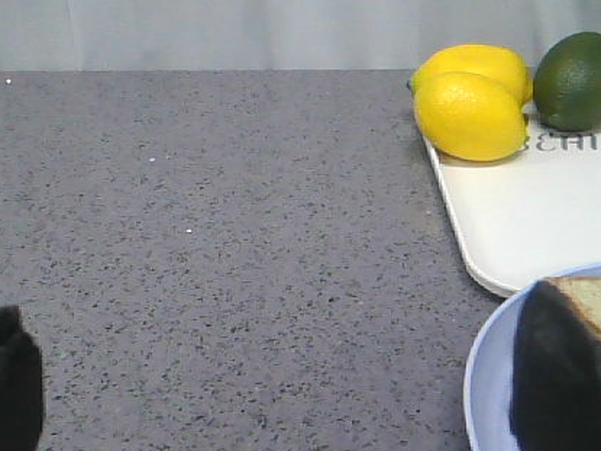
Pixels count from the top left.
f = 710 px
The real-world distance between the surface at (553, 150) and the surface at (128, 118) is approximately 34.0 centimeters.
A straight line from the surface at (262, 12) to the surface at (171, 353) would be 39.9 centimeters long.
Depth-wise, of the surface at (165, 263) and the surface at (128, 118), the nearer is the surface at (165, 263).
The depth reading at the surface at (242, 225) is 45.3 centimeters.
